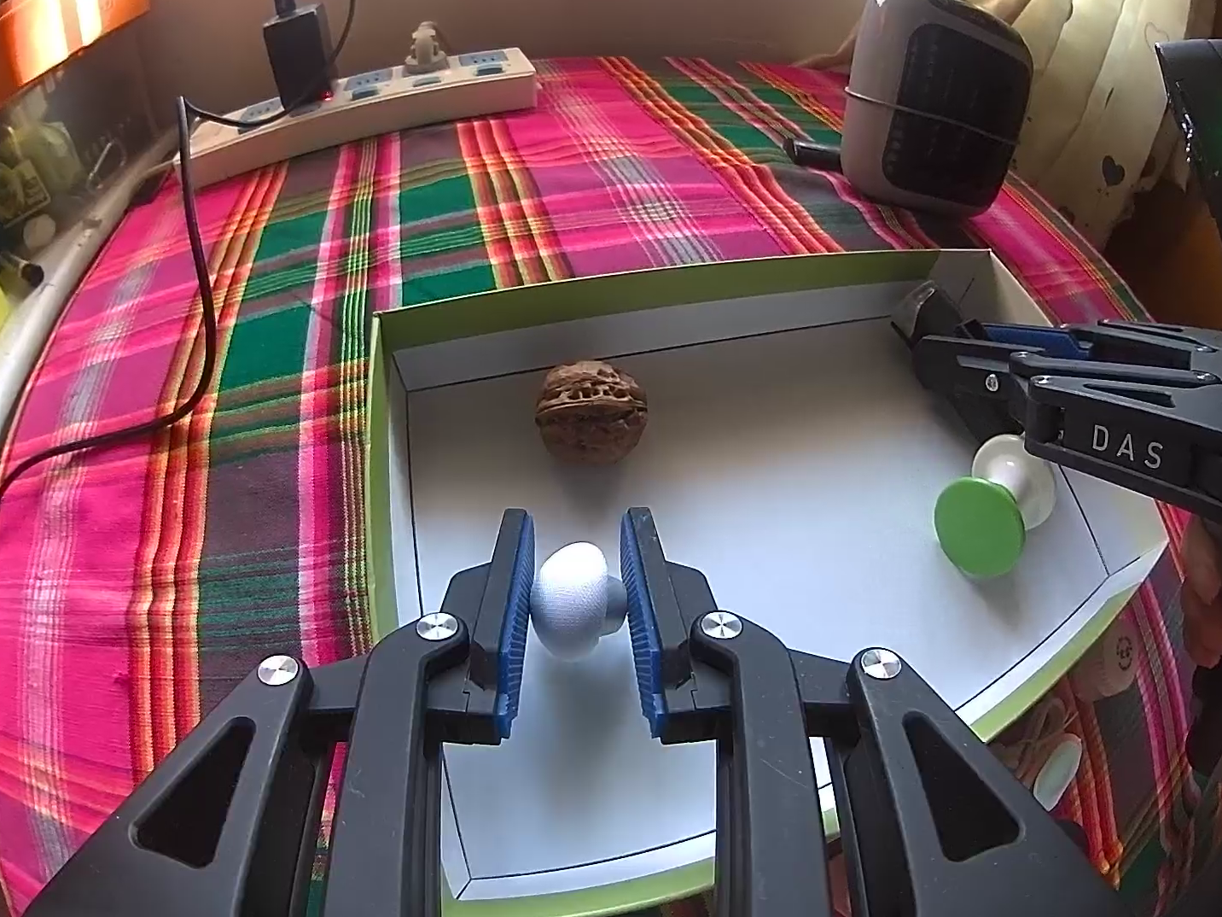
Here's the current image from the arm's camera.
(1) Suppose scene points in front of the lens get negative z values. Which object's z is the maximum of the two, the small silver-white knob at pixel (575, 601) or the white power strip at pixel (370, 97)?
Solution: The small silver-white knob
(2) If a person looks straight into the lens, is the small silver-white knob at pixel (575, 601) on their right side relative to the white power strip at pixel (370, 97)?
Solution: No
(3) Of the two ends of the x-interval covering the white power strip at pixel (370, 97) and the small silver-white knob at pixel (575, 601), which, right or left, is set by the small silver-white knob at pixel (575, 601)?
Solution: Right
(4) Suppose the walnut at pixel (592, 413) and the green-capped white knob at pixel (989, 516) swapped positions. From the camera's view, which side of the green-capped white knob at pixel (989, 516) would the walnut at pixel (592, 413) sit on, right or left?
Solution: Right
